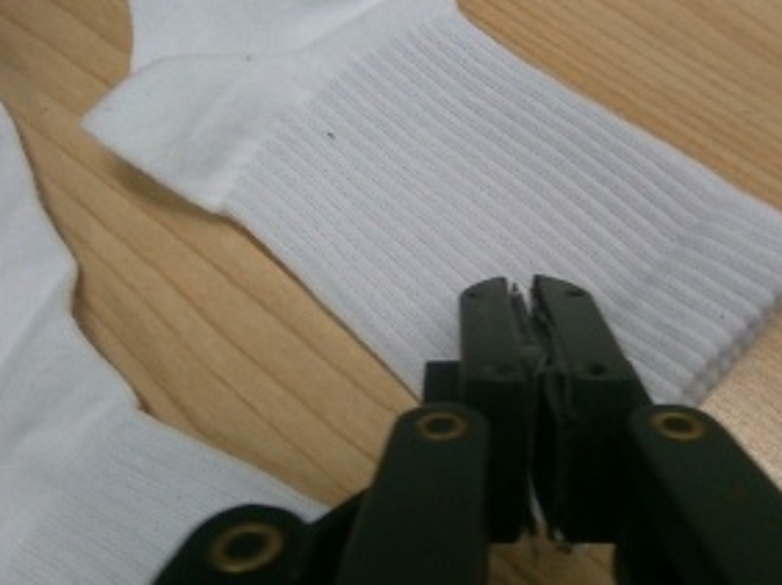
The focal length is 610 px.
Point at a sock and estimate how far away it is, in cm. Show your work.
Location: (323, 106)
Edges: (336, 312), (513, 56)
Size in the image = √((513 - 336)² + (312 - 56)²) = 311 px
Actual size ≈ 7.2 cm
Distance = focal length · actual size / size in the image = 610 · 7.2 / 311 = 14.1 cm
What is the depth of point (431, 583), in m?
0.049
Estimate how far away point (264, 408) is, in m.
0.119
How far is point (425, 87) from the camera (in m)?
0.141
